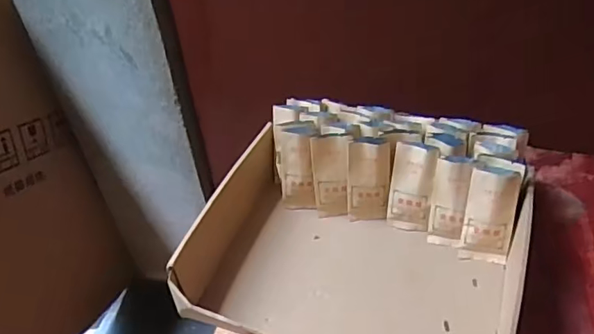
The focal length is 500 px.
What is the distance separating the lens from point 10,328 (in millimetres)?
881

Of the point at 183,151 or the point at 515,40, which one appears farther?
the point at 183,151

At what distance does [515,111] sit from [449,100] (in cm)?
10.3

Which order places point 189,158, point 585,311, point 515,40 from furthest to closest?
1. point 189,158
2. point 515,40
3. point 585,311

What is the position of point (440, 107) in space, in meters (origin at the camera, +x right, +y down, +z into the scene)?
(0.233, -0.096, 0.810)

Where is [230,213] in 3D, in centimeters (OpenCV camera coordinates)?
(-7.9, 5.6, 59.2)

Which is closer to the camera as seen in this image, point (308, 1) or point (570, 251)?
point (570, 251)

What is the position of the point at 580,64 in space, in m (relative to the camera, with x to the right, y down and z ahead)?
(0.380, -0.138, 0.669)

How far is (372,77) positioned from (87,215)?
0.637m

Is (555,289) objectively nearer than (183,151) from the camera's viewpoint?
Yes

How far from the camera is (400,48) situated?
2.697 feet

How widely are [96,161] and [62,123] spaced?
0.325 ft

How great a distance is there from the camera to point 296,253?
595 mm

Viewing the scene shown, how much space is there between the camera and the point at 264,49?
2.730 ft

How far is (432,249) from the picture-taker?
586 millimetres

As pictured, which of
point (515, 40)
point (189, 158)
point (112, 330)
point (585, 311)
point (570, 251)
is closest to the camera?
point (585, 311)

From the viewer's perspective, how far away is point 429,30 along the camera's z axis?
801 millimetres

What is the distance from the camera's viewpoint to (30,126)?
2.915 ft

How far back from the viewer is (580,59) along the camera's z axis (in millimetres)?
668

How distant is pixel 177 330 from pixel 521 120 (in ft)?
2.757

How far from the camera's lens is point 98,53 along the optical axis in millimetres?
797

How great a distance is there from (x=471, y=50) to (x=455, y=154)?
0.286m

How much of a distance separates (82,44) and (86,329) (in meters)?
0.593
